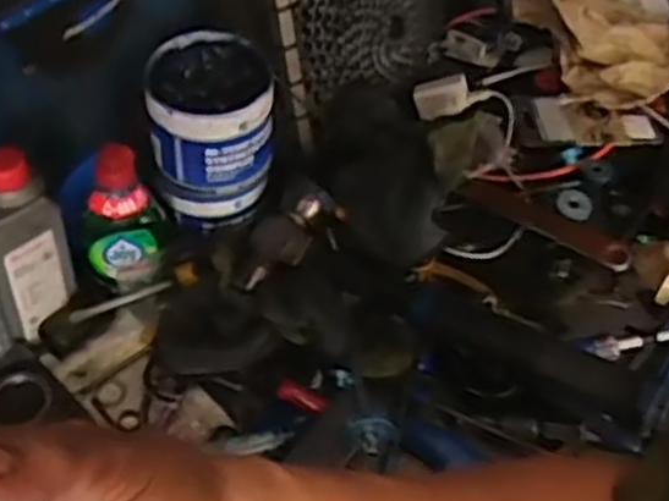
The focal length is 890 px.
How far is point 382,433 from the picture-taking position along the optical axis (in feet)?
2.026

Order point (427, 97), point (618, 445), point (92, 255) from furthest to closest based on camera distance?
point (427, 97), point (92, 255), point (618, 445)

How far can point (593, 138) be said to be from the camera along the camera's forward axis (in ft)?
2.660

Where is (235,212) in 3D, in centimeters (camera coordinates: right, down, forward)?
(-8.2, -3.2, 74.0)

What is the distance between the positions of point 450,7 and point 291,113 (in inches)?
10.32

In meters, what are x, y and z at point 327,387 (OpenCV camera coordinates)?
(-0.006, 0.106, 0.688)

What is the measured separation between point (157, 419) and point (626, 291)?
1.357 ft

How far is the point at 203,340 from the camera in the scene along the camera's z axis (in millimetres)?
692

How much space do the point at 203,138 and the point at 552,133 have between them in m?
0.328

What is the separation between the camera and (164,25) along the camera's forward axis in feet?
2.270

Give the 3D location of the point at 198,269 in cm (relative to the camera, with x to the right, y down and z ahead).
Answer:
(-11.3, 1.6, 74.1)

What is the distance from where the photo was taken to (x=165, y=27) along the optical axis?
2.280 ft

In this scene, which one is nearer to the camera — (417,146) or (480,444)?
(480,444)

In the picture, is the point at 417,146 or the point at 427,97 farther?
the point at 427,97

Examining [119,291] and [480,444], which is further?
[119,291]

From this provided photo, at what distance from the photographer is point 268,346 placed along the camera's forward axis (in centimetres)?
68.7

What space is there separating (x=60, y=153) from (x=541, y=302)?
415 millimetres

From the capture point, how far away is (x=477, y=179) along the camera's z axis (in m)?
0.792

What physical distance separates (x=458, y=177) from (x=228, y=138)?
220 millimetres

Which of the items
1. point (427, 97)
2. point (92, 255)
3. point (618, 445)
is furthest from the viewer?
point (427, 97)

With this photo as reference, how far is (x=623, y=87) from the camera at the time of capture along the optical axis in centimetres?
81.0

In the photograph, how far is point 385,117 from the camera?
30.56 inches

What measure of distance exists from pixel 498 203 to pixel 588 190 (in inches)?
3.31
